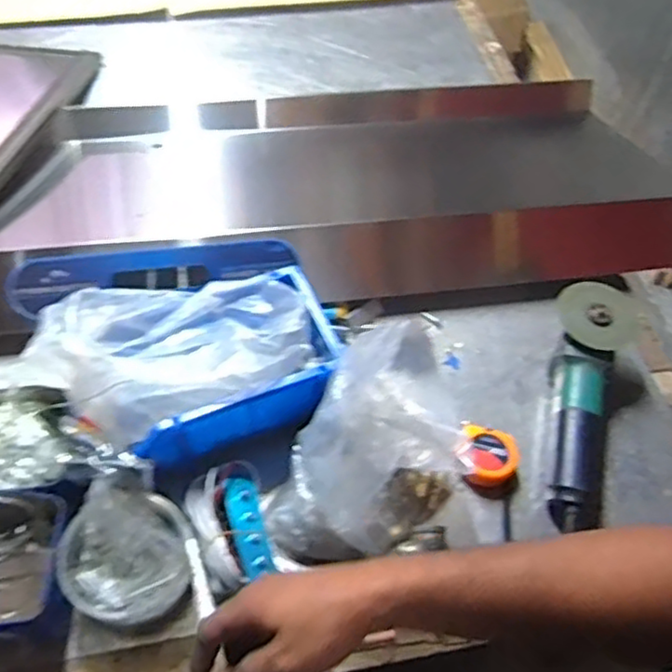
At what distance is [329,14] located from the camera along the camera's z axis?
1.342m

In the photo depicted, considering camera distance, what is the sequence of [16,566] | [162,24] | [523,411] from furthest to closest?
[162,24], [523,411], [16,566]

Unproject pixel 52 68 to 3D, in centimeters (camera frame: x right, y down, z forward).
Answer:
(-46.2, -43.6, 111.8)

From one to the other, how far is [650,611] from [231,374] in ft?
1.408

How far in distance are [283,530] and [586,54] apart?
2.392m

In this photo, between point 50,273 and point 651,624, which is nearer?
point 651,624

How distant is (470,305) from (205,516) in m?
0.467

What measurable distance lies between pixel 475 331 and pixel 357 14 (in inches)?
30.25

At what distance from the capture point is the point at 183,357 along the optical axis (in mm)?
704

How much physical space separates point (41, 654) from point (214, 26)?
1.087m

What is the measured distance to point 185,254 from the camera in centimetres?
83.6

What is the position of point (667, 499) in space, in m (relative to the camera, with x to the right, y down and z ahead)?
(0.397, 0.195, 0.822)

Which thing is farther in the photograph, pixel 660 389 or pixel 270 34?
pixel 270 34

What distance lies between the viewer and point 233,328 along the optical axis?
73.8 cm

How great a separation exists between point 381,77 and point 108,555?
923 millimetres

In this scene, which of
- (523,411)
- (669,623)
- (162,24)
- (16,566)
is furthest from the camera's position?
(162,24)

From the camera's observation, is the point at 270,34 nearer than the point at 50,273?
No

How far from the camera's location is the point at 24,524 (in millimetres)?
664

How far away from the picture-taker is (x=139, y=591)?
0.615 metres

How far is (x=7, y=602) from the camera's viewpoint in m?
0.620

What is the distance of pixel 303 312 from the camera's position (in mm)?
743

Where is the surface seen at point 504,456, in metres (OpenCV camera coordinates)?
(0.191, 0.136, 0.777)

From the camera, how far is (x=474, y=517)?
0.771m
